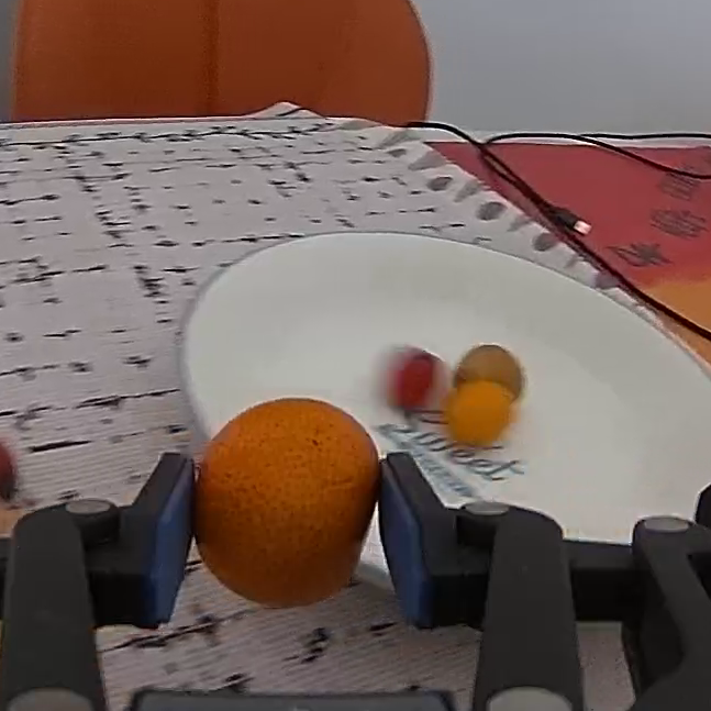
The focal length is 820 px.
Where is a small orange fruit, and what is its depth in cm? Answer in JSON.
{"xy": [289, 474], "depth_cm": 13.1}
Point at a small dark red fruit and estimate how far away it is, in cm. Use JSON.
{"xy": [411, 379], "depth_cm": 30.0}
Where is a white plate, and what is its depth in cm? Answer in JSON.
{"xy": [619, 434], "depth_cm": 30.0}
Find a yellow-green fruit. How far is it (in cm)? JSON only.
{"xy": [485, 365], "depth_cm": 30.3}
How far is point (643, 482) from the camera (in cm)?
27.3
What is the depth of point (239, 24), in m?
0.843
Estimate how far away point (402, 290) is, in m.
0.347
